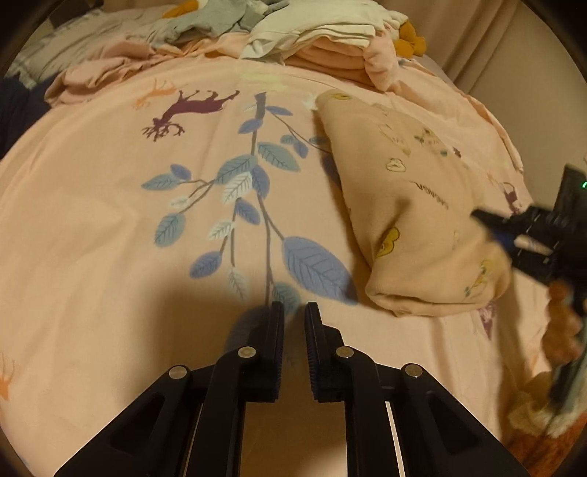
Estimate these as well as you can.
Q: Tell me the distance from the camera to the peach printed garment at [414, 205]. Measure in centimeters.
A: 12.2 cm
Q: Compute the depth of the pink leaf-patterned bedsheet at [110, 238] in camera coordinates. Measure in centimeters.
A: 11.5 cm
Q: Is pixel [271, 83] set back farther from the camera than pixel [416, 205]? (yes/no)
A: Yes
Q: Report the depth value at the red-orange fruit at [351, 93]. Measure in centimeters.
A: No red-orange fruit in view, so I can't say.
